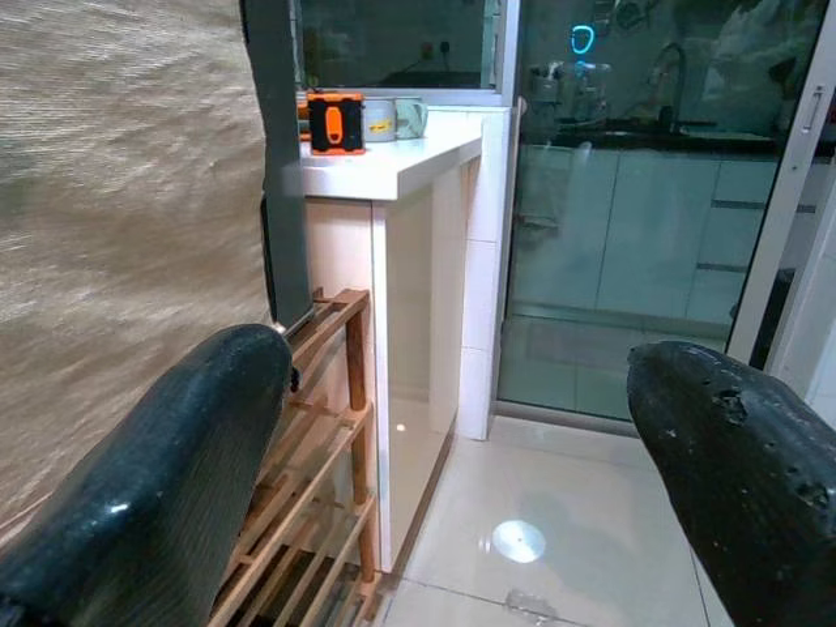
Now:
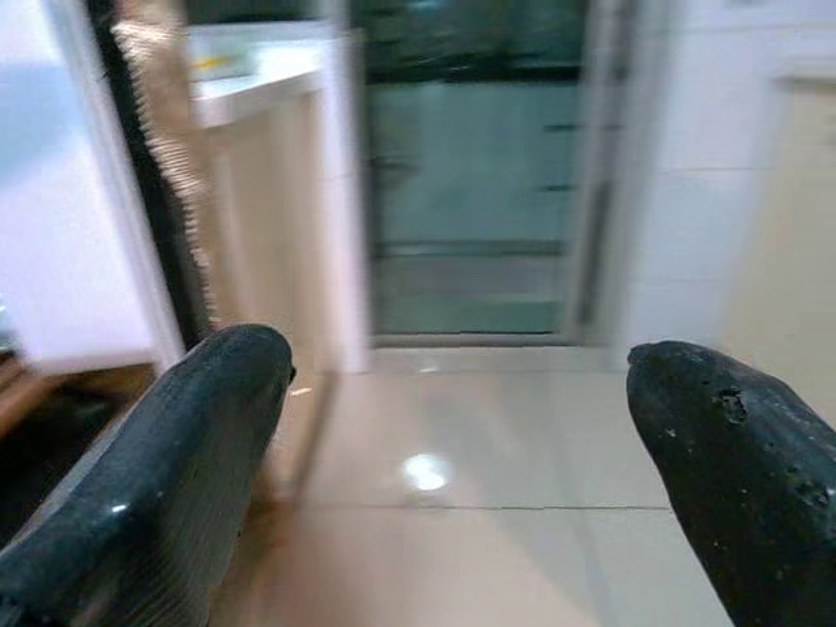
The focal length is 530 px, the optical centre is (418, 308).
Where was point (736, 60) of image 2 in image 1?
out of view
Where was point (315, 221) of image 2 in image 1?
[451, 280]
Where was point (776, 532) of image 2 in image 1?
on the gripper
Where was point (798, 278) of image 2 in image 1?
out of view
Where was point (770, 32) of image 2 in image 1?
out of view
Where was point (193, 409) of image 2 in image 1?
on the gripper
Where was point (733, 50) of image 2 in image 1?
out of view
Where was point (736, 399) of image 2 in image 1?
on the gripper
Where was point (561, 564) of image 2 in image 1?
out of view
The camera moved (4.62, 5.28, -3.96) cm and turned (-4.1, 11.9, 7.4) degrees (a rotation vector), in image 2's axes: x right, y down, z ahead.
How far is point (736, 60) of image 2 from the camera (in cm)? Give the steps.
In image 1: out of view, so can't triangulate
Estimated depth: about 97.2 cm
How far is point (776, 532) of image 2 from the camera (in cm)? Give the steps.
In image 1: it moves with the camera, so can't triangulate
Estimated depth: about 6.4 cm
